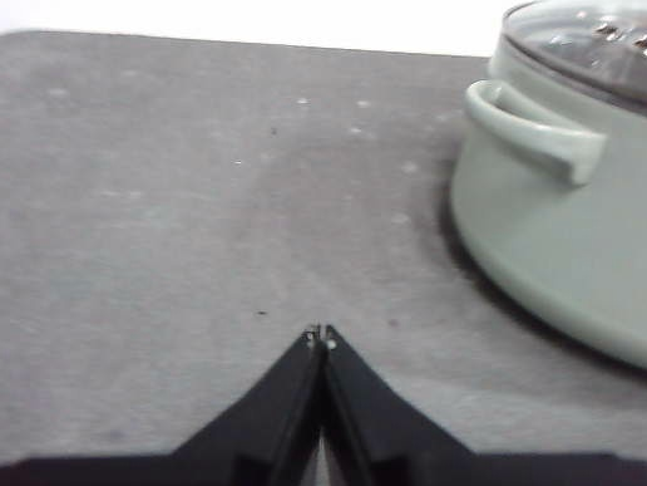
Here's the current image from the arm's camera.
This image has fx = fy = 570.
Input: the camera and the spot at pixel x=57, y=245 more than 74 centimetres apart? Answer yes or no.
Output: No.
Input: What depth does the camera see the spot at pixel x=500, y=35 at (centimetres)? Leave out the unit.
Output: 31.1
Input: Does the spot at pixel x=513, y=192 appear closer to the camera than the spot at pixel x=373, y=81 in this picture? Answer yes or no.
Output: Yes.
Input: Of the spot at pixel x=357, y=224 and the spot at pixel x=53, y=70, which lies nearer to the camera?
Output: spot at pixel x=357, y=224
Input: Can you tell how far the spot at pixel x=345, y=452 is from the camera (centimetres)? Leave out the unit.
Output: 9.2
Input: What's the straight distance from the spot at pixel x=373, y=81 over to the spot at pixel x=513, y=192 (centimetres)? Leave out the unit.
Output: 38.9
